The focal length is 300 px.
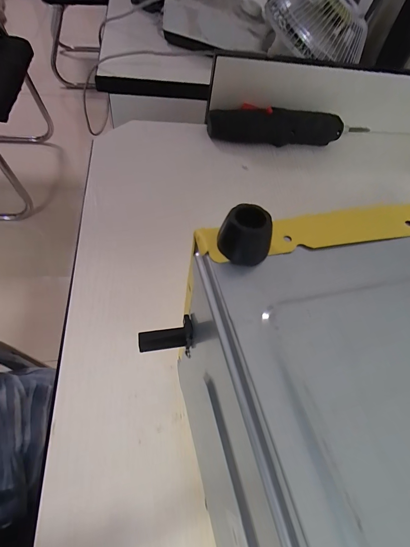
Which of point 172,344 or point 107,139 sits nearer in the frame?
point 172,344

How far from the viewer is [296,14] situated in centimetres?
48.8

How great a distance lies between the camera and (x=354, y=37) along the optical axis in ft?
1.95

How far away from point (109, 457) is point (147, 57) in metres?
0.55

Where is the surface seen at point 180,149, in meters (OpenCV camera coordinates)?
(-0.041, -0.207, 0.496)

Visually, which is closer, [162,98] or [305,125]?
[305,125]

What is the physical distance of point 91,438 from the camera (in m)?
0.21

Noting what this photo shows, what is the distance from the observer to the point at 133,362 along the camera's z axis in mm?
240

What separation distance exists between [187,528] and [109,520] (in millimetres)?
48

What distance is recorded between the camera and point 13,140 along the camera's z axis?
155.7 cm

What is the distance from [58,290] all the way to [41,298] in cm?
8.8

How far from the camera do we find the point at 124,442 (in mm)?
208

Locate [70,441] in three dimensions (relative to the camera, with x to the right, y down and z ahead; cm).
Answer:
(-9.3, 11.6, 20.5)

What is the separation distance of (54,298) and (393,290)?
153.0cm

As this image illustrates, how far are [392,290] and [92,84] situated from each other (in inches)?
89.18

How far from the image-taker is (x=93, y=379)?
0.23 m

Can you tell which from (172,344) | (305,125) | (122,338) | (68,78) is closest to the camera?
(172,344)

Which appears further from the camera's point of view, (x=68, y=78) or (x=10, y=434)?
(x=68, y=78)

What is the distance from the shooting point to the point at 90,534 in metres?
0.18

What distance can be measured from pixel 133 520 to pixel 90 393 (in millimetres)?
85

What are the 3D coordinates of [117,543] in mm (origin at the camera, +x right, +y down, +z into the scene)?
(-53, 163, 179)

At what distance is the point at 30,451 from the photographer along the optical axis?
32.8cm

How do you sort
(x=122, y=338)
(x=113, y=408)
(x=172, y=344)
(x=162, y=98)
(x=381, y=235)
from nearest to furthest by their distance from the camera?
(x=381, y=235) < (x=172, y=344) < (x=113, y=408) < (x=122, y=338) < (x=162, y=98)
